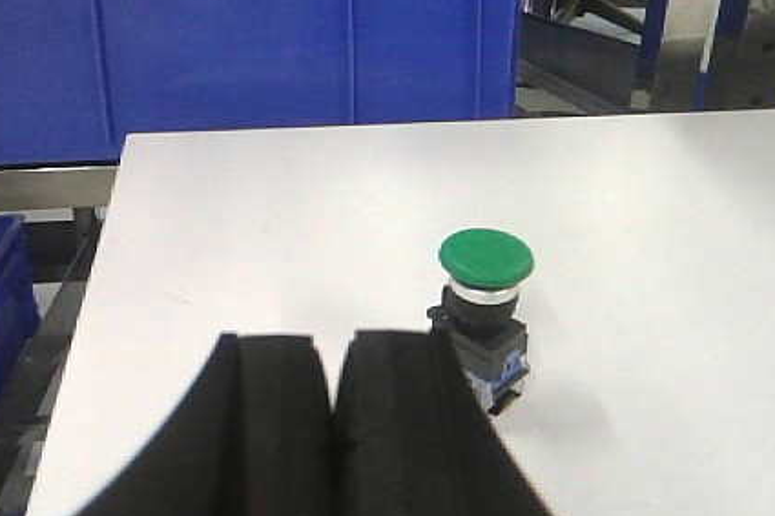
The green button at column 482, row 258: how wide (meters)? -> About 0.036 meters.
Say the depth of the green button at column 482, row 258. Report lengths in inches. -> About 13.9 inches.
